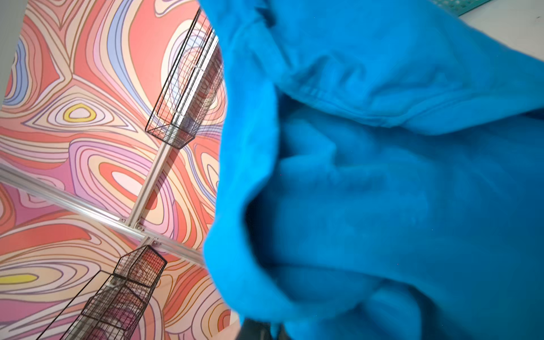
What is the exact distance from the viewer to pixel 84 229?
2.181ft

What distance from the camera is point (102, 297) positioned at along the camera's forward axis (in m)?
0.523

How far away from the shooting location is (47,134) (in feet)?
2.129

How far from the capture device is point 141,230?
2.478 feet

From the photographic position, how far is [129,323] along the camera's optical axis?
0.524 metres

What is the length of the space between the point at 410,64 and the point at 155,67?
0.739 m

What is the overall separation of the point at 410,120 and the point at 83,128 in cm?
92.1

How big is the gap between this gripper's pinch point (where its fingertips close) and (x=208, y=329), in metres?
0.742

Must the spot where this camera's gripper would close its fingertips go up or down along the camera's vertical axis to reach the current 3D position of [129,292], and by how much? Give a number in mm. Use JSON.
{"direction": "down", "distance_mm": 305}

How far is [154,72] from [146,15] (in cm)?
14.6

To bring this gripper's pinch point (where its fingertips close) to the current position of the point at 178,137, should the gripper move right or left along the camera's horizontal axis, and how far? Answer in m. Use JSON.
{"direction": "left", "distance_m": 0.325}

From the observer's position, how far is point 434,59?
8.6 centimetres

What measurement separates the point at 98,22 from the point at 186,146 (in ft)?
1.351

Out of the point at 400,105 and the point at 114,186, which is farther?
the point at 114,186

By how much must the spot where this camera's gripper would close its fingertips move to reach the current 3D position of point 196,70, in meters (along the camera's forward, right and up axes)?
(0.492, -0.235, 0.330)

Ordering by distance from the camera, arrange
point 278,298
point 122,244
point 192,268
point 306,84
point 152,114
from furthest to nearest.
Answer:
1. point 192,268
2. point 122,244
3. point 152,114
4. point 306,84
5. point 278,298

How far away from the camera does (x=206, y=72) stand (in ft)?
1.975

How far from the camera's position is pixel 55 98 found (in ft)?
2.038

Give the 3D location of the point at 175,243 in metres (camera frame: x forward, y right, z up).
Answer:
(0.798, -0.411, -0.298)

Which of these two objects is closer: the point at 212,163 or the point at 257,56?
the point at 257,56

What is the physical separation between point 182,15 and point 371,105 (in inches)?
28.09

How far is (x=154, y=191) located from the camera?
735mm

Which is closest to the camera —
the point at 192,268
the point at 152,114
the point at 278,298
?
the point at 278,298

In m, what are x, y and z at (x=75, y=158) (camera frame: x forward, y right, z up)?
(0.682, -0.711, 0.029)

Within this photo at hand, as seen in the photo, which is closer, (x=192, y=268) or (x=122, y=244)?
(x=122, y=244)

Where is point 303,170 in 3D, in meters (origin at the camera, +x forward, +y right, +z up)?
(0.080, 0.013, -0.001)

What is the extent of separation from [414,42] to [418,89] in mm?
19
